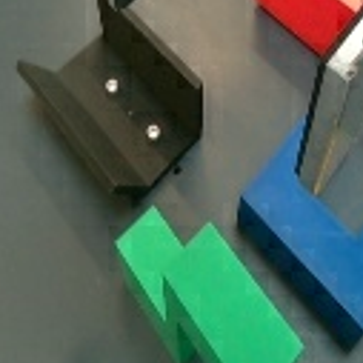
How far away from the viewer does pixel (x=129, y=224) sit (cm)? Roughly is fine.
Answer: I'd estimate 33cm.
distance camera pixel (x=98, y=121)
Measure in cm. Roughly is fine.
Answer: Somewhere near 36cm.
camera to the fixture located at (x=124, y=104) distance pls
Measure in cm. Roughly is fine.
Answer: It's 36cm away.
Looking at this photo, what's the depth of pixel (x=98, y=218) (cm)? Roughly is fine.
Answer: Pixel (x=98, y=218) sits about 33cm away.
